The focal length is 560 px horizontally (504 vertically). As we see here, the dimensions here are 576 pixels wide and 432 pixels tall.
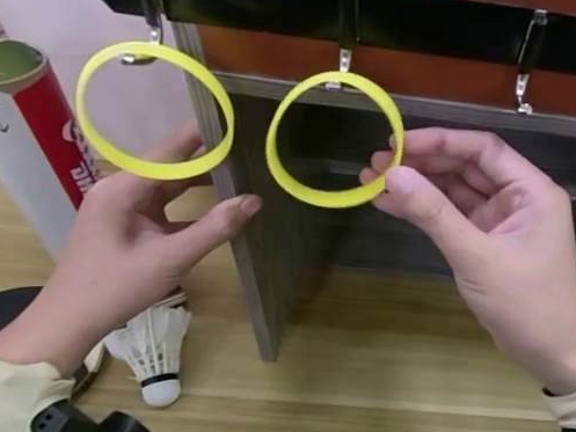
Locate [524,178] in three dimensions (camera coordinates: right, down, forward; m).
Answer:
(0.105, -0.020, 0.237)

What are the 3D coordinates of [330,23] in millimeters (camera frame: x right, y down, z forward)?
(18, -93, 250)

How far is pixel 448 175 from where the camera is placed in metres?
0.279

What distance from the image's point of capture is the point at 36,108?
1.574ft

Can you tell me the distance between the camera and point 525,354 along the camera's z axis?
0.226 meters

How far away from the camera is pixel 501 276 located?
0.731ft

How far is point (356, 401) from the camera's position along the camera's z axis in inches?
18.86

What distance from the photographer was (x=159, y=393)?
0.492 metres

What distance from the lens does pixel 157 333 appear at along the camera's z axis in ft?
1.623

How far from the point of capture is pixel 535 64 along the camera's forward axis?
9.07 inches

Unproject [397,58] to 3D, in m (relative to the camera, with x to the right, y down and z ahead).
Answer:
(0.050, -0.082, 0.260)

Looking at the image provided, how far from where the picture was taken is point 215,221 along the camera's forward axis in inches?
13.29
